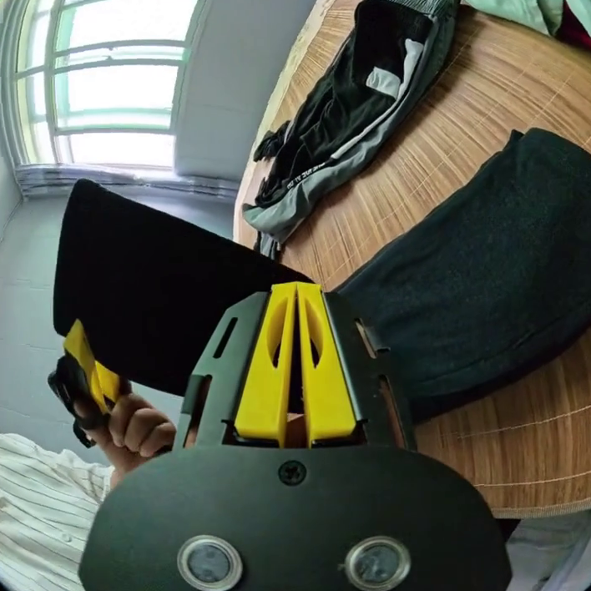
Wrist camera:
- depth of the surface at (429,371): 0.248m.
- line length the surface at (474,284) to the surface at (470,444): 0.198m.
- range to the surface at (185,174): 2.211m.
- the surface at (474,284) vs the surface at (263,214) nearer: The surface at (474,284).
